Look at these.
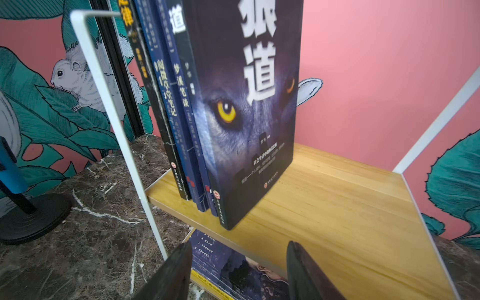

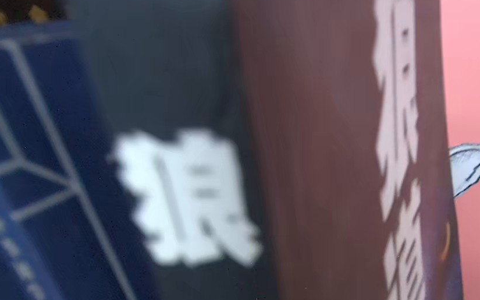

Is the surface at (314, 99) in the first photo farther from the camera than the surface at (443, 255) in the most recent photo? yes
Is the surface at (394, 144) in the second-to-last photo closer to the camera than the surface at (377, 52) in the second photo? no
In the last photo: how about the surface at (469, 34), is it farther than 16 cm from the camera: yes
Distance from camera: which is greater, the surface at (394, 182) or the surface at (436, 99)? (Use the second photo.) surface at (436, 99)
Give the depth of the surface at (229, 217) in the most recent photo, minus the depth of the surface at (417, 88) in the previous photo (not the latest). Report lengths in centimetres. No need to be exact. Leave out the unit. -28
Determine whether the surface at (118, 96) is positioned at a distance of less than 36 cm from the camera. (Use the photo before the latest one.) no
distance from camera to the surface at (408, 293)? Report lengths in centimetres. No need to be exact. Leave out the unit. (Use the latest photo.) 9
